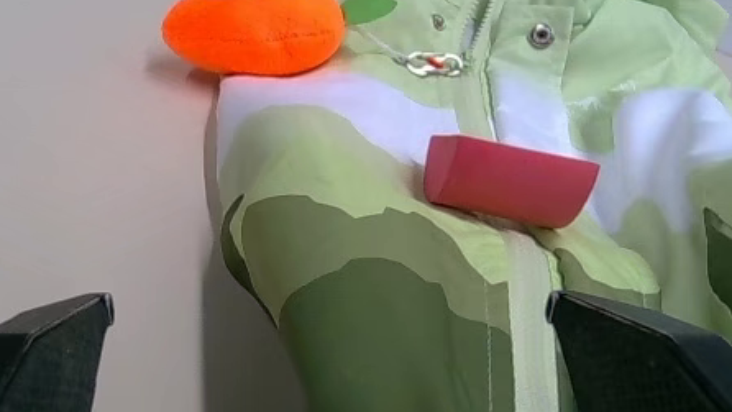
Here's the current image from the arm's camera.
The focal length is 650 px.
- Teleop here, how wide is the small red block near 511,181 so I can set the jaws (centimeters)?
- approx. 2.3 cm
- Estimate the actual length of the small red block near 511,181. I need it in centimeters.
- approx. 5.0 cm
